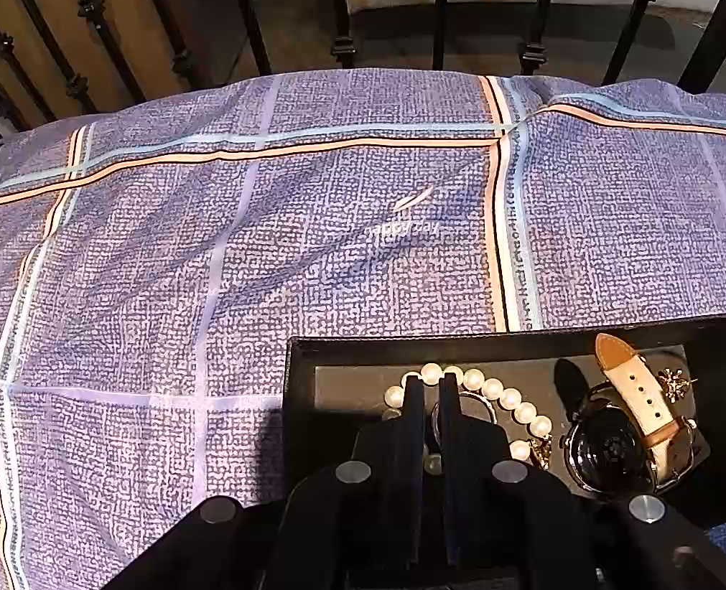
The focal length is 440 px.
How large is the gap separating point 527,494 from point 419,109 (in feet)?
0.809

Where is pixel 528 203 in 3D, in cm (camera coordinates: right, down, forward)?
(8.9, -5.0, 22.3)

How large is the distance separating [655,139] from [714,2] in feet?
2.891

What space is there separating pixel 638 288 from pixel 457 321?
0.101 meters

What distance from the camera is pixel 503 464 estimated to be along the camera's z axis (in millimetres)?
80

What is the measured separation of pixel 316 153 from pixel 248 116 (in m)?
0.061

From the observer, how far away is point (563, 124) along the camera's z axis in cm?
22.5

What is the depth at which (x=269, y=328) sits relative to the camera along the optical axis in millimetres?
211

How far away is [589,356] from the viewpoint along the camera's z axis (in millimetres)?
192

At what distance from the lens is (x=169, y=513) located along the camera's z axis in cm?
17.7

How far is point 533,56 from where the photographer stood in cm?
43.7

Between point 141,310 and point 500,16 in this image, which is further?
point 500,16

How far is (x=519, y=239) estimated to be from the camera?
218 mm

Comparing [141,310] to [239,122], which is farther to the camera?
[239,122]

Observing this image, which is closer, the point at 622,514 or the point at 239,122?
the point at 622,514

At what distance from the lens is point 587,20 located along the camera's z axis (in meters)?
1.013

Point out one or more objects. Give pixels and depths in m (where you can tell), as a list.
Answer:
- cream leather strap (631, 410): 0.131 m
- white pearl bracelet (491, 388)

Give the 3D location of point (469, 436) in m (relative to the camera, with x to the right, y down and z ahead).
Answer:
(0.023, 0.032, 0.093)
